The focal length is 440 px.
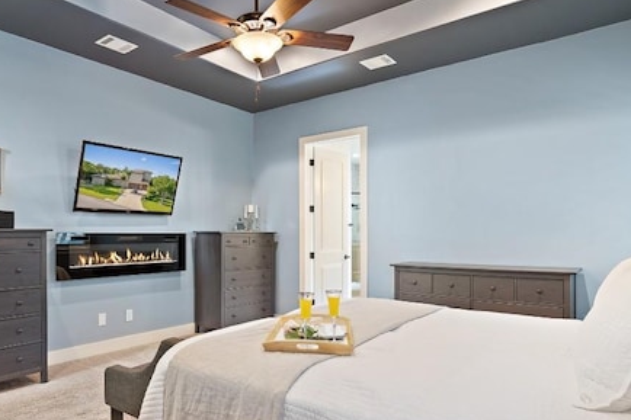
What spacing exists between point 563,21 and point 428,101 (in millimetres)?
1247

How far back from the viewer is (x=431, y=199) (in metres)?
4.37

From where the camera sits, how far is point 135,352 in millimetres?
4012

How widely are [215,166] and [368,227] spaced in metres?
1.98

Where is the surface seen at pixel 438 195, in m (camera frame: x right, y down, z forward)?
(1.17, -0.13, 4.33)

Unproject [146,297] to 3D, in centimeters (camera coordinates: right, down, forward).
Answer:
(-177, 91, 441)

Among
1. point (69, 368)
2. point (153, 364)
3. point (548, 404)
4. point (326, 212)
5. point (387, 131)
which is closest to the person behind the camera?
point (548, 404)

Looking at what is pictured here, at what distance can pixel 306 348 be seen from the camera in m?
1.64

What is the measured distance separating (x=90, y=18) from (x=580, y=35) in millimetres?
3755

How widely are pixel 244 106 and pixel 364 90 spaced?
154cm

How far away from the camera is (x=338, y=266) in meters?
5.78

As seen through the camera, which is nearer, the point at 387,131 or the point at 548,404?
the point at 548,404

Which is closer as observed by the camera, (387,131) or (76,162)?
(76,162)

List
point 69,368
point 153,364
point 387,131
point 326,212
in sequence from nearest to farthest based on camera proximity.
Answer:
point 153,364 < point 69,368 < point 387,131 < point 326,212

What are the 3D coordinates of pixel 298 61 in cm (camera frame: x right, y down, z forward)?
(-18, -142, 433)

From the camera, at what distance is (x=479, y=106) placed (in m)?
4.15

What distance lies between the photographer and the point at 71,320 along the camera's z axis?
12.3 ft

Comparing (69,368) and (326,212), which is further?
(326,212)

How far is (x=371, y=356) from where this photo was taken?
5.32ft

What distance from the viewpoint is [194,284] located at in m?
4.91

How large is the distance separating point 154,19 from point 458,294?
3349mm

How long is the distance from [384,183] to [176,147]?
229cm

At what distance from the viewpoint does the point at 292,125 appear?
5.42m
